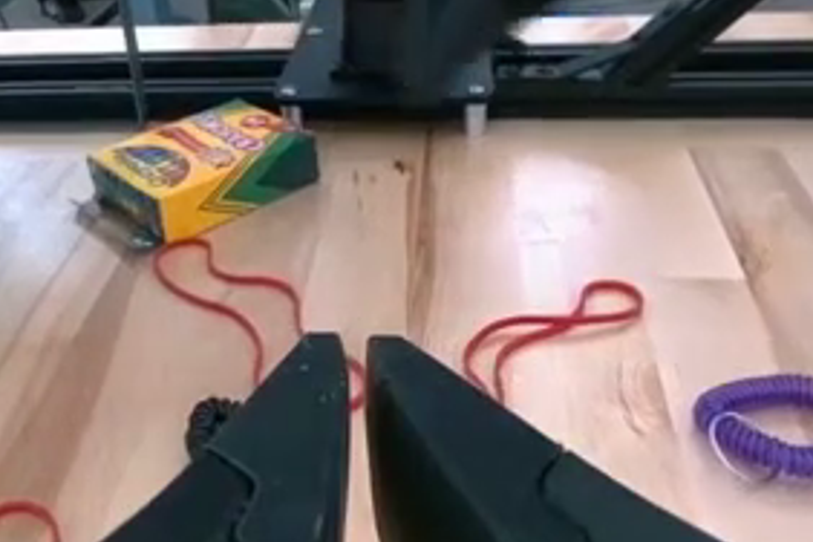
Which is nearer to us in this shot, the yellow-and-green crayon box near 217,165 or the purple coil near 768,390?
the purple coil

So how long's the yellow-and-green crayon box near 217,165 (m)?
approximately 0.111 metres

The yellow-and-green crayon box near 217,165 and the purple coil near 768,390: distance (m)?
approximately 0.259 metres

